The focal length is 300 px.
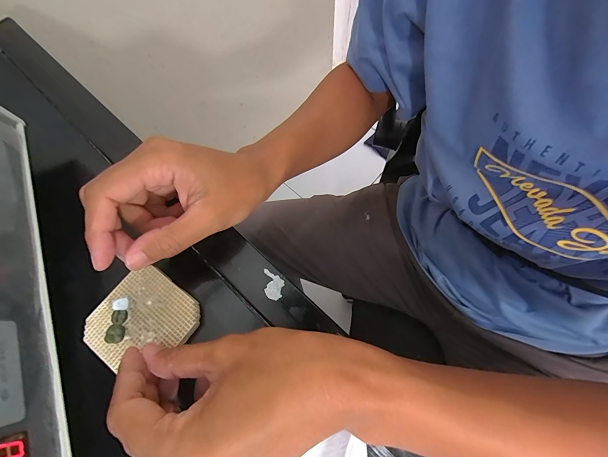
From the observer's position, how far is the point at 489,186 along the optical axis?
280mm

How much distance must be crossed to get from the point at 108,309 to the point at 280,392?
15.1cm

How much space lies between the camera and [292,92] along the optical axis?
0.978 metres

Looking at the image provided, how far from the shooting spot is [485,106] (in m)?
0.224

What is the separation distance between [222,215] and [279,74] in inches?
32.87

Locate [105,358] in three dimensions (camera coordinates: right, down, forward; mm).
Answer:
(-136, 89, 203)

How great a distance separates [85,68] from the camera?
20.27 inches

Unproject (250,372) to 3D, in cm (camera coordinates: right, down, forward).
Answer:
(-2.7, 7.1, 14.6)

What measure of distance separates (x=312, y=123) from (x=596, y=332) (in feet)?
1.227

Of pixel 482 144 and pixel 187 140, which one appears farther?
pixel 187 140

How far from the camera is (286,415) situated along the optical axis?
0.139 metres

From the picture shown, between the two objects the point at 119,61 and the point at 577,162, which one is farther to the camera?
the point at 119,61

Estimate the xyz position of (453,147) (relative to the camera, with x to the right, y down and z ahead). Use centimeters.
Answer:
(14.3, -7.7, 28.3)

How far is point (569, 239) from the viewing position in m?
0.212

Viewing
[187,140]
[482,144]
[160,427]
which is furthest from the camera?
[187,140]

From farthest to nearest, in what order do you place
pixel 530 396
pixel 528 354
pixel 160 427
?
pixel 528 354, pixel 530 396, pixel 160 427

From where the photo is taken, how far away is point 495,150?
236 mm

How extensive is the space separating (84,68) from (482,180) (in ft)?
2.104

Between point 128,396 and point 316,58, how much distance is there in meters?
1.040

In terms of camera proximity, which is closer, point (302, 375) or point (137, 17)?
point (302, 375)

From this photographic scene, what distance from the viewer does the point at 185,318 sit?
210mm

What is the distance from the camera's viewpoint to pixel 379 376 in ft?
0.496

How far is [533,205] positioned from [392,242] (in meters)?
0.231
